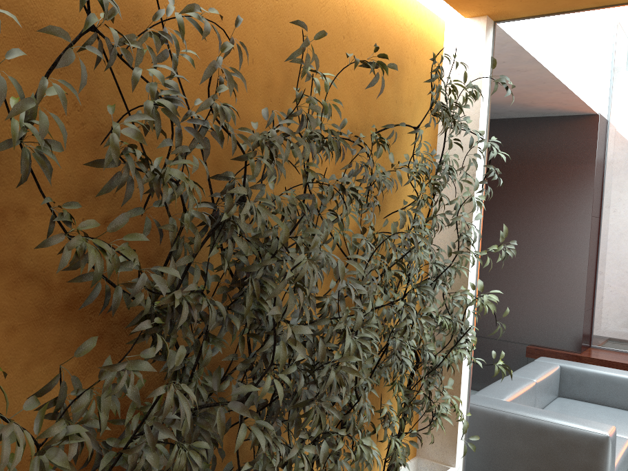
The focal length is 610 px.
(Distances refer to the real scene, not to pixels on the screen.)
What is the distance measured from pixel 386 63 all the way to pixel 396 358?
154cm

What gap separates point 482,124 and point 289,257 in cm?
197

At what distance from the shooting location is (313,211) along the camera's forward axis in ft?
7.32

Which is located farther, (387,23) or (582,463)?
(582,463)

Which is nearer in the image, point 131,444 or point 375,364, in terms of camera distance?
point 131,444

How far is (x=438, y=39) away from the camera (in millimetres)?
3554

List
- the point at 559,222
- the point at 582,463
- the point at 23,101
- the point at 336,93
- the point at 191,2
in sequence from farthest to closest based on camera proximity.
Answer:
1. the point at 559,222
2. the point at 582,463
3. the point at 336,93
4. the point at 191,2
5. the point at 23,101

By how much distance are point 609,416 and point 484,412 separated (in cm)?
151

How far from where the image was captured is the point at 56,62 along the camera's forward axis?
145 centimetres

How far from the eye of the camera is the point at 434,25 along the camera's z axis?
3.49 meters

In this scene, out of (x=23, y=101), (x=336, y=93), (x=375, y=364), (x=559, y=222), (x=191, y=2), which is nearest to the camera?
(x=23, y=101)

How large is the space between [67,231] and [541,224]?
5589mm

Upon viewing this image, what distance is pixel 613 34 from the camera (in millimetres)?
6432

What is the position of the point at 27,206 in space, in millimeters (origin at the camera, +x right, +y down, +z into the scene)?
(-746, -74, 1591)

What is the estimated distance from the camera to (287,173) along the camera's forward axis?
2475 millimetres

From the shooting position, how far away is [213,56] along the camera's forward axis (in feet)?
6.88

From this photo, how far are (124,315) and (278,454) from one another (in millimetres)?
624

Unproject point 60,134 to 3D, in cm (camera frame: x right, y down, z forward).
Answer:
(-69, -27, 166)

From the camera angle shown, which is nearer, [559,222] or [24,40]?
[24,40]

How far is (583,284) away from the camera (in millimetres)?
6126

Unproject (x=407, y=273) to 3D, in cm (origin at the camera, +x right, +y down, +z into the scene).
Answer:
(44, 17, 283)

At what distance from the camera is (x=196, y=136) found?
1.68 m

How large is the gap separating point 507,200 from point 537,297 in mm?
1073
